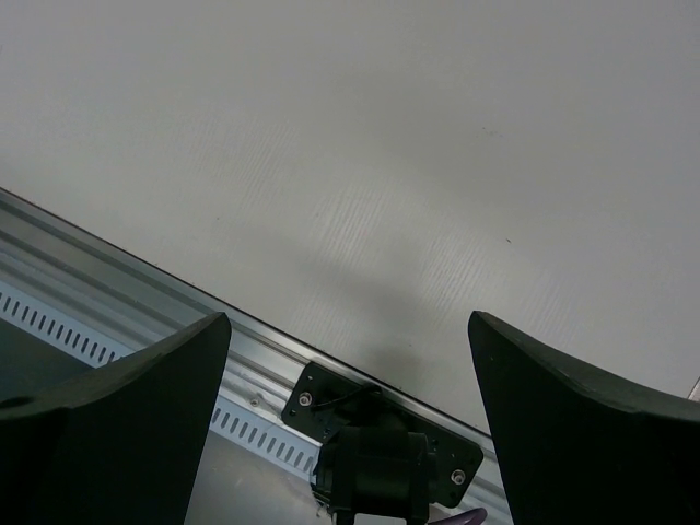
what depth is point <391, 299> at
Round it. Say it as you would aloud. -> forty-three centimetres
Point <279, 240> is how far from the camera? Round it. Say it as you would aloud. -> forty-four centimetres
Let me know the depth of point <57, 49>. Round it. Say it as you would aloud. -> forty-five centimetres
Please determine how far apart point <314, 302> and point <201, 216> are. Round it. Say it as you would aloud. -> fifteen centimetres
